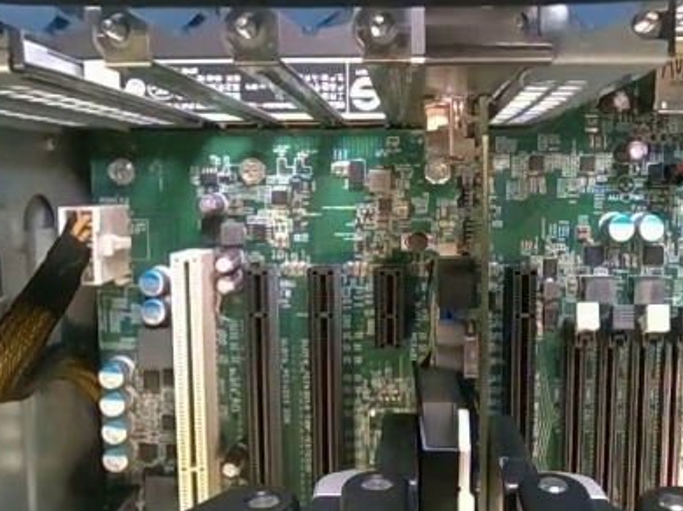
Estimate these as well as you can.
For the log: distance between point (349,263) and the point near (442,415) in centimetres? Roughly is fine. Tell me briefly.
roughly 9 cm

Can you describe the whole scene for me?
This is a close view inside an open computer, with a green circuit board covered in small electronic parts and several slots. A bundle of wires plugs in on the left, a card stands upright right of centre, and memory slots are on the right. Dark, rounded gripper parts reach in from the bottom edge.

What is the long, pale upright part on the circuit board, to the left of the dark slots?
It is a white expansion card slot.

What's the distance to point (67,177) from the camera position in centimetres? Roughly is fine. Answer in a sentence.
It's 22 cm away.

Compute the depth of the point near (442,415) in camera coordinates. Use centimetres. Roughly is fine. Tell me briefly.
About 14 cm from the camera.

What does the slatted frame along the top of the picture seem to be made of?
It seems to be made of metal.

Quick one: depth of point (340,149) in centimetres? Roughly is fine. Tell me briefly.
22 cm.

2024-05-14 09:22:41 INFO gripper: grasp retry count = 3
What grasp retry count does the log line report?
The log line reports a grasp retry count of 3.

